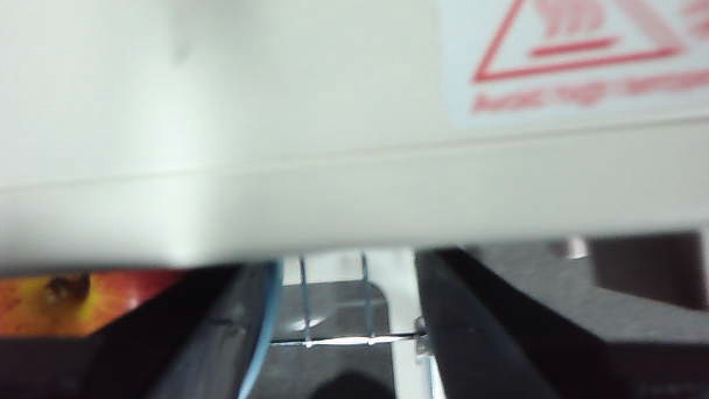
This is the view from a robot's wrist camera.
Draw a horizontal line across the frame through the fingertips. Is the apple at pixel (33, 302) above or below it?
Below.
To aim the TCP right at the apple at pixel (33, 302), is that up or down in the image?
Down.
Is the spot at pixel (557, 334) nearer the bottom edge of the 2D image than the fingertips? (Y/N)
Y.
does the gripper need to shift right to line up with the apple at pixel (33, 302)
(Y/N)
N.
